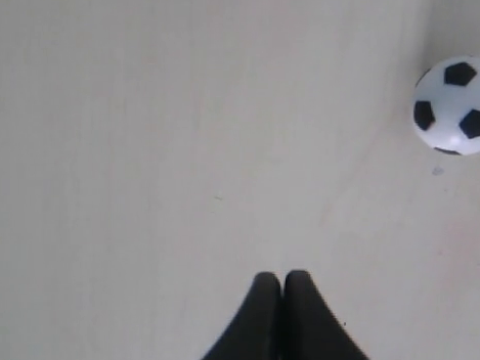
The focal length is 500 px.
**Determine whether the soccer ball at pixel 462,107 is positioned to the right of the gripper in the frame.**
yes

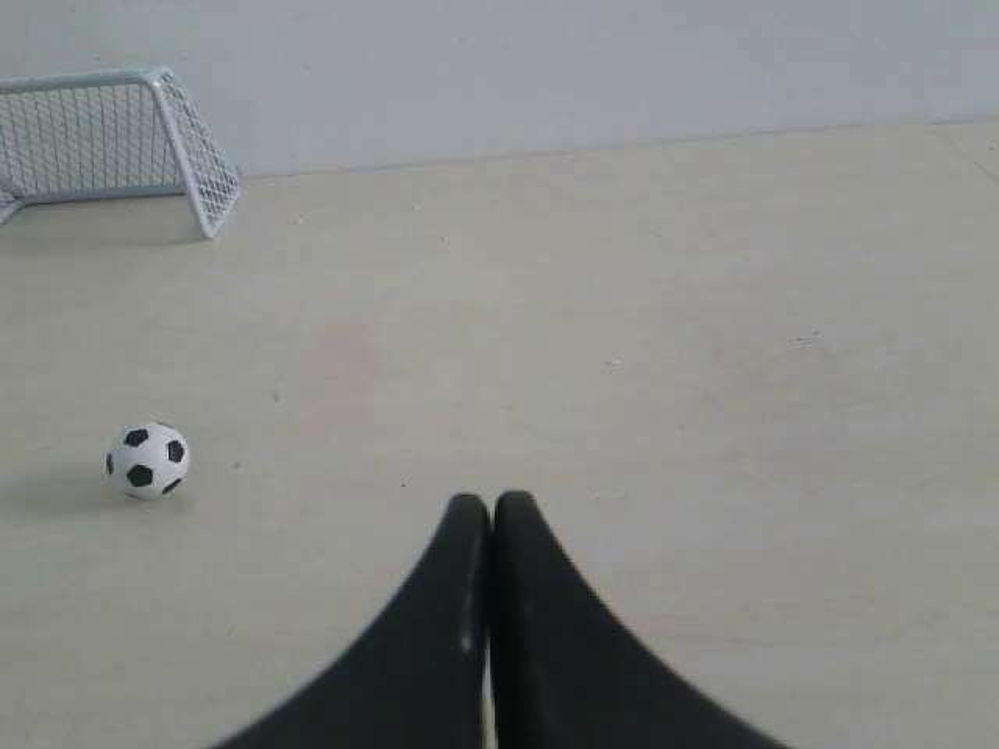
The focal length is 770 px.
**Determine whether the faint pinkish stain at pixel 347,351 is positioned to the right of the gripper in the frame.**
no

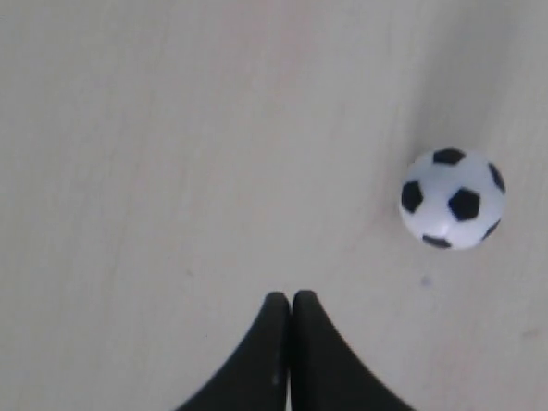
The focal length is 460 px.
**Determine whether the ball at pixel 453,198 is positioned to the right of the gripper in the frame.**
yes

